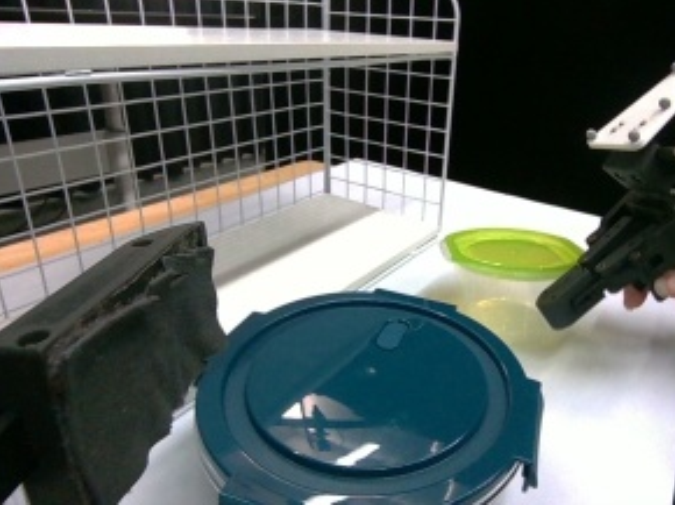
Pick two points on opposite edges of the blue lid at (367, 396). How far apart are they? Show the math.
Physical size ≈ 14.7 cm
Endpoints: (196, 399), (538, 395)
Apparent size = sqrt((538 - 196)^2 + (399 - 395)^2) = 342 px
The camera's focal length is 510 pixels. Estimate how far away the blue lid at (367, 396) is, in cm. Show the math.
Distance = focal length * physical size / apparent size = 510 * 14.7 / 342 = 21.9 cm
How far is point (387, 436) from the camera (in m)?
0.20
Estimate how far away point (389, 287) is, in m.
0.44
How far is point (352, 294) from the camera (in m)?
0.29
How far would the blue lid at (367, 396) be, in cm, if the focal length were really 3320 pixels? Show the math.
Distance = focal length * physical size / apparent size = 3320 * 14.7 / 342 = 142.7 cm
